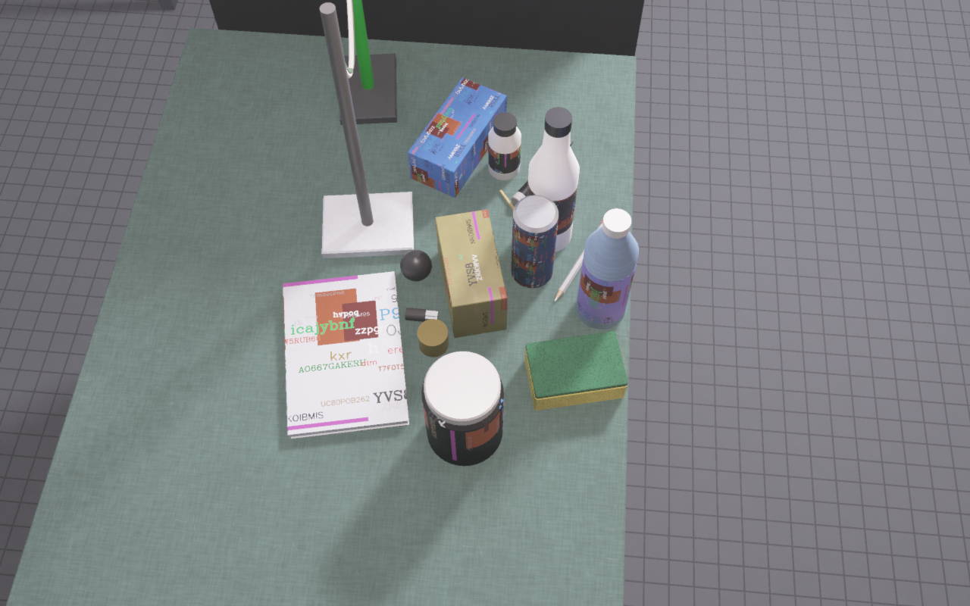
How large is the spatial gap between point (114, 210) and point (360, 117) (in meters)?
1.304

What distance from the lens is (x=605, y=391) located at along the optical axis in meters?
1.176

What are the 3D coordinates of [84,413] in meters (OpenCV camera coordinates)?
(-0.472, 0.131, 1.198)

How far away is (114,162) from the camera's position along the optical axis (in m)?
2.549

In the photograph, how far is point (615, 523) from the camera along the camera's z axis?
1129 millimetres

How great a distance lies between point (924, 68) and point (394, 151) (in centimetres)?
187.5

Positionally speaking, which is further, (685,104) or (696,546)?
(685,104)

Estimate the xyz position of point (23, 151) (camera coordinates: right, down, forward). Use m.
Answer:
(-1.168, -0.384, 2.568)

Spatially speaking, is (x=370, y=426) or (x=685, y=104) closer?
(x=370, y=426)

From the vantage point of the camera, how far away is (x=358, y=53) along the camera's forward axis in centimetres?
136.3

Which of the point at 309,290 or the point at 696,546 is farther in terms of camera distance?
the point at 696,546

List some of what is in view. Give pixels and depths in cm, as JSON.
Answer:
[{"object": "box", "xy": [471, 273], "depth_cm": 119.8}, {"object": "sponge", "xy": [575, 370], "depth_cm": 117.7}]

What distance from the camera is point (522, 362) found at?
1.228m

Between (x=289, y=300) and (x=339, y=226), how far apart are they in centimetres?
12.1

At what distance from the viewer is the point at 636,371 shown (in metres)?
2.254

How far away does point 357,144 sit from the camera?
1.167m

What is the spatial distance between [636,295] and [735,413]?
0.355 m

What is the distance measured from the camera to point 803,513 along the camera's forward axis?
2.092m
